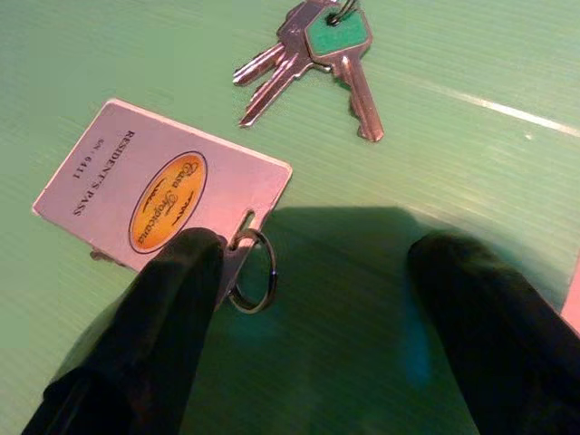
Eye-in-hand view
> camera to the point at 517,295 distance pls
Around 2.6 in.
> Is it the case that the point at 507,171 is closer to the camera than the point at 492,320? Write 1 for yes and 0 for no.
0
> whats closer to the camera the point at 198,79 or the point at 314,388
The point at 314,388.
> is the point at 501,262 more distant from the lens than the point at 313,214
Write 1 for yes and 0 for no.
0
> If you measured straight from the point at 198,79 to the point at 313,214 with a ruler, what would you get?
Around 2.6 in.
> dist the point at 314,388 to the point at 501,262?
Around 2.2 in.
